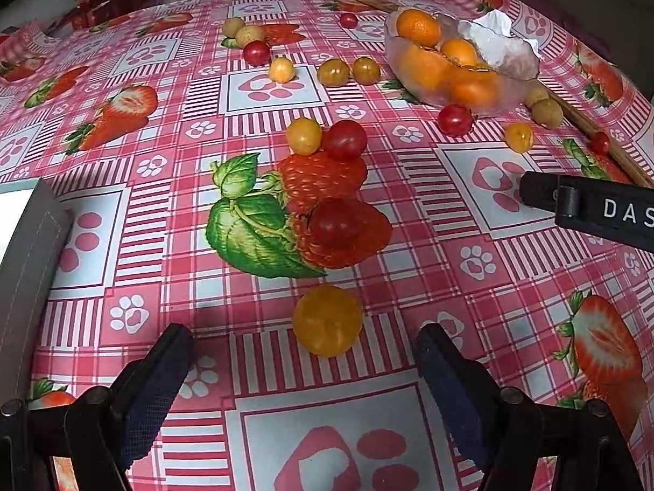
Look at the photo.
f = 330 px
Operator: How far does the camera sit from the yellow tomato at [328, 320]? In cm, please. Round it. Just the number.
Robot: 11
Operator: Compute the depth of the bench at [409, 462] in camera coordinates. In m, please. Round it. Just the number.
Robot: 0.09
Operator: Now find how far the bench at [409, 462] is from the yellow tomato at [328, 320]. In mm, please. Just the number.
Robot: 60
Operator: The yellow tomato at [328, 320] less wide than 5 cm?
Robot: Yes.
